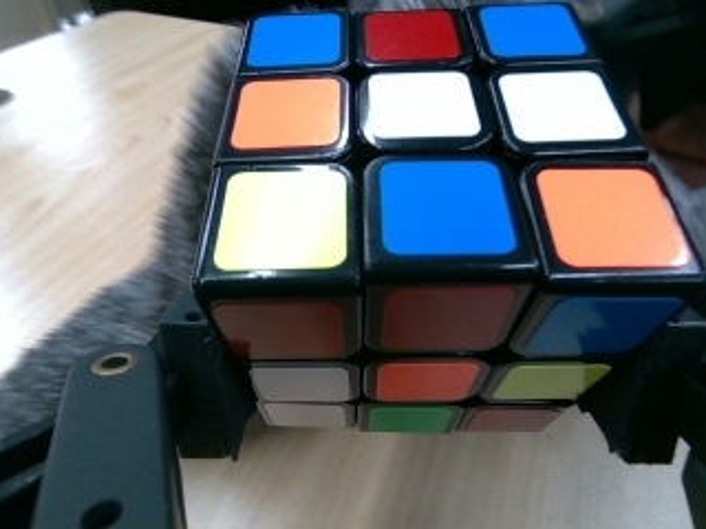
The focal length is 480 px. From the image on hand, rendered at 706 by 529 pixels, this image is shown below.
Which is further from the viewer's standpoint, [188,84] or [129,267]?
[188,84]

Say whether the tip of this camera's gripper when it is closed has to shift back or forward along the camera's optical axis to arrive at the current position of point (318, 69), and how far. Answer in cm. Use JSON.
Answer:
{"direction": "back", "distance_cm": 4.1}

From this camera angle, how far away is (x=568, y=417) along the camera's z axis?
0.597 feet

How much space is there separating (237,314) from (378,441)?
135mm

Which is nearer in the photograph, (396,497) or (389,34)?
(389,34)

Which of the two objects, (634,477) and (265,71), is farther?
(634,477)

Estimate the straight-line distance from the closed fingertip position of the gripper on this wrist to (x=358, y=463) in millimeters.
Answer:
90

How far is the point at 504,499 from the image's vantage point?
0.160 metres

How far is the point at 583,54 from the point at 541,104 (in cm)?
1.3

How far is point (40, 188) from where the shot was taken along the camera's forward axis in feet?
0.969

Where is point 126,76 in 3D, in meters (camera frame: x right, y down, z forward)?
(-0.202, -0.169, 0.428)

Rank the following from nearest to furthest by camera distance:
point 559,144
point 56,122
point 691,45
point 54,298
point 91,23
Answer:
1. point 559,144
2. point 691,45
3. point 54,298
4. point 56,122
5. point 91,23

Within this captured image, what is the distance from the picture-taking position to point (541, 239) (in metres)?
0.053

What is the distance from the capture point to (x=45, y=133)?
1.146 ft

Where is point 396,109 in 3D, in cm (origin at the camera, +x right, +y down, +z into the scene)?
(0.6, -2.1, 6.4)

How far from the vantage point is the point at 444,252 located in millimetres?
52

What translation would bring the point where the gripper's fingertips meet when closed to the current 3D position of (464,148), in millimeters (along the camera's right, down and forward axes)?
(3, -17, -51)

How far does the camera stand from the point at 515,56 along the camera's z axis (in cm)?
6.9

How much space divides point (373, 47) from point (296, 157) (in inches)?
0.99

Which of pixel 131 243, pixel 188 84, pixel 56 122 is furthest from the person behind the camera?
pixel 188 84

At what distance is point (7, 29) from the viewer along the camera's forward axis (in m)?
1.478

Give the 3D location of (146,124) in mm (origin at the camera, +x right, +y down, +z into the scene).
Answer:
(-155, -105, 360)

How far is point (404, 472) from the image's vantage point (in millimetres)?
166

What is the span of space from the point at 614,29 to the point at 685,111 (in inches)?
2.88

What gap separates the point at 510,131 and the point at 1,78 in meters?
0.514

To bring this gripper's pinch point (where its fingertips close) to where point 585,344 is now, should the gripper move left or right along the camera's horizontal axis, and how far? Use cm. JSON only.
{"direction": "right", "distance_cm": 2.0}

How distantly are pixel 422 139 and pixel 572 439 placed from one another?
15.8 centimetres
